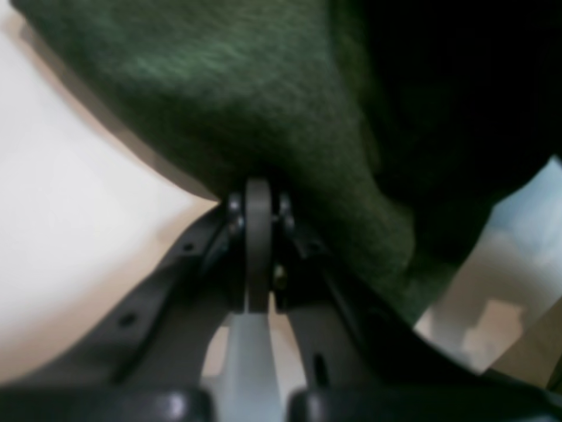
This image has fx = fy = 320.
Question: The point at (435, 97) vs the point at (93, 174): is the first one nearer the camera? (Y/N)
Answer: N

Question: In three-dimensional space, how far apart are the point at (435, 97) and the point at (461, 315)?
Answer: 10.3 centimetres

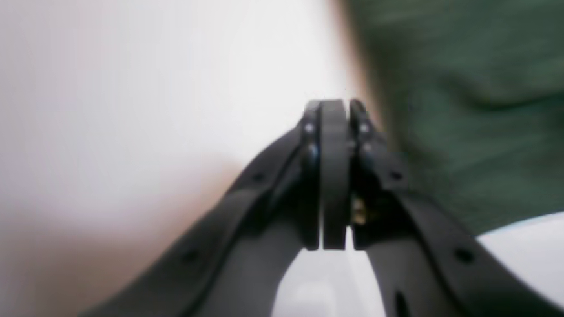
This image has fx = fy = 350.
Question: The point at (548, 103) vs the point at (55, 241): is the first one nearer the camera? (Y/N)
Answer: Y

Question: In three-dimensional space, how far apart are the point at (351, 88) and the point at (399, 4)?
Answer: 5.5 centimetres

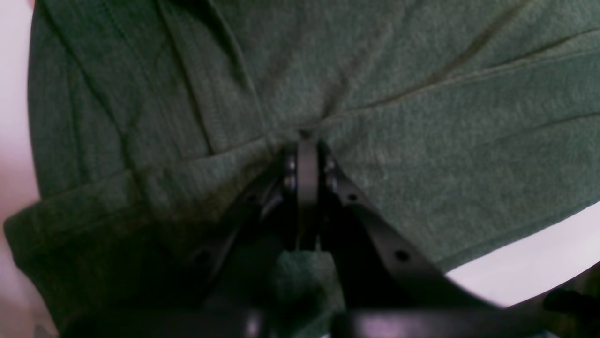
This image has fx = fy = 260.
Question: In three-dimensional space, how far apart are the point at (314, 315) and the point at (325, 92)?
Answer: 11.1 centimetres

